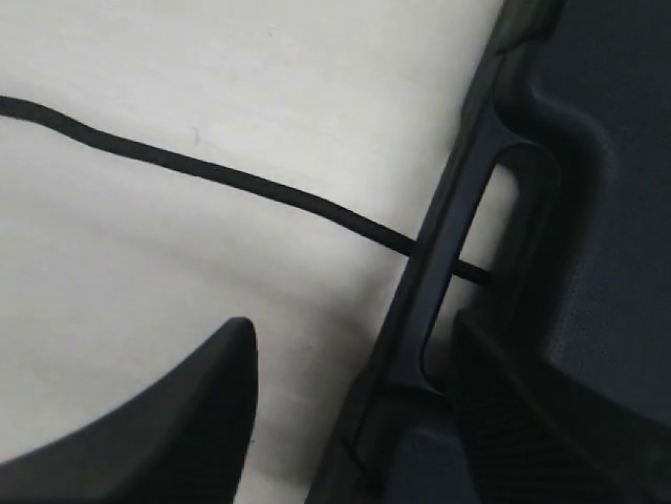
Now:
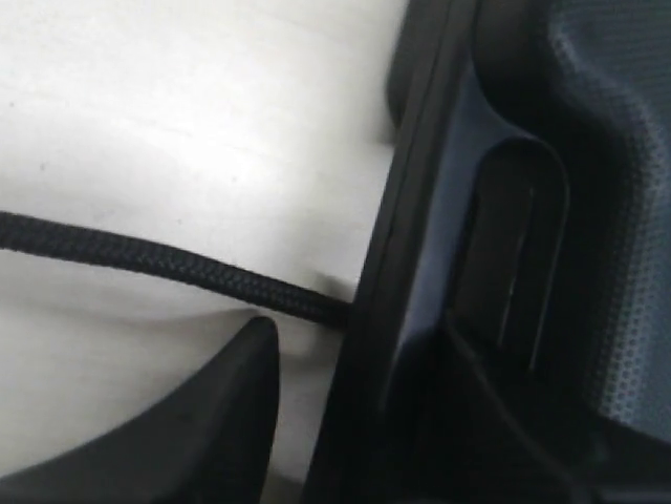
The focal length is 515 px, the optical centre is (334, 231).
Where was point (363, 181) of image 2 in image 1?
[442, 171]
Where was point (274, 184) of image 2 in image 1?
[385, 170]
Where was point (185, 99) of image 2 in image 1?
[339, 121]
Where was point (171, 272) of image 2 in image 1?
[324, 212]
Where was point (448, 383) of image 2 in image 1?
on the gripper
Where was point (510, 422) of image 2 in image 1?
on the gripper
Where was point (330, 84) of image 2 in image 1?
[424, 112]
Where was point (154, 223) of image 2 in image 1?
[318, 186]
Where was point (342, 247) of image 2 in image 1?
[425, 211]
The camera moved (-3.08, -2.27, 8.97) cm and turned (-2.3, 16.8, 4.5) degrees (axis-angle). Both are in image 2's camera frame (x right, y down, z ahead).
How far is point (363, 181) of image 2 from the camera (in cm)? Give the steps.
Same point in image 1: (442, 171)
Lens distortion: small
Without the rotation = (442, 171) rotated by (2.3, -16.8, -4.5) degrees = (284, 149)
Disparity in x = 284 - 363 = -79 px
Pixels from centre = 284 - 334 = -50 px
Depth = (focal length * move right - pixels from centre * move ahead) / disparity = (515 * (-3.08) - (-50) * 8.97) / (-79) = (-1586.2 - (-448.5)) / (-79) = -1137.7 / (-79) = 14.4 cm
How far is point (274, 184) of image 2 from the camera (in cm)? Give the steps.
Same point in image 1: (385, 170)
Lens distortion: small
Without the rotation = (385, 170) rotated by (2.3, -16.8, -4.5) degrees = (227, 150)
Disparity in x = 227 - 274 = -47 px
Pixels from centre = 227 - 334 = -107 px
Depth = (focal length * move right - pixels from centre * move ahead) / disparity = (515 * (-3.08) - (-107) * 8.97) / (-47) = (-1586.2 - (-959.79)) / (-47) = -626.41 / (-47) = 13.3 cm
